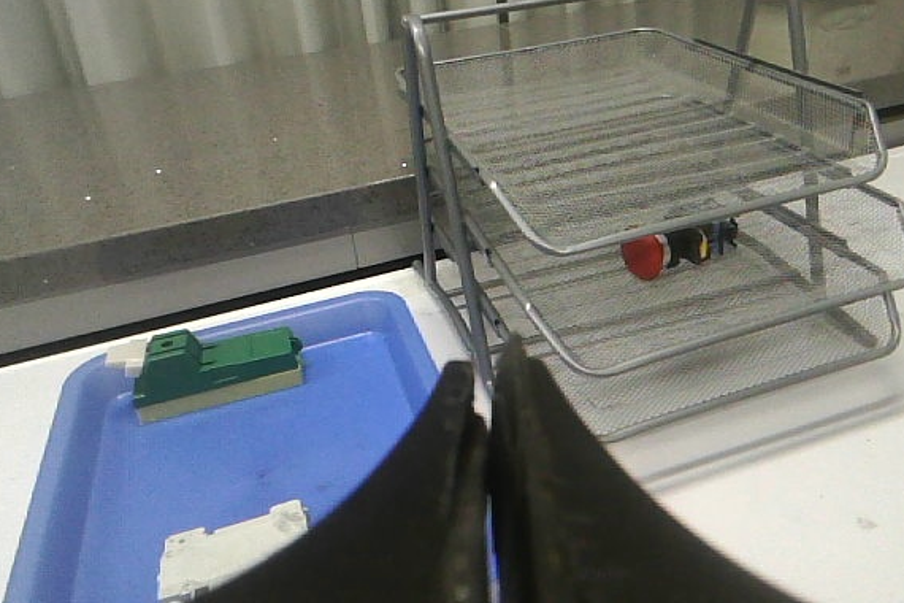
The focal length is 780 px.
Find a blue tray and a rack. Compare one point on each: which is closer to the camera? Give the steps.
Blue tray: at (121, 486), depth ≈ 52.0 cm
Rack: at (565, 149), depth ≈ 58.0 cm
Depths: 52.0 < 58.0
Closer: blue tray
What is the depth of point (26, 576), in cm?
41.9
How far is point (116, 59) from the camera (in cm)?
117.4
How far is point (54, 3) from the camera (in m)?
1.145
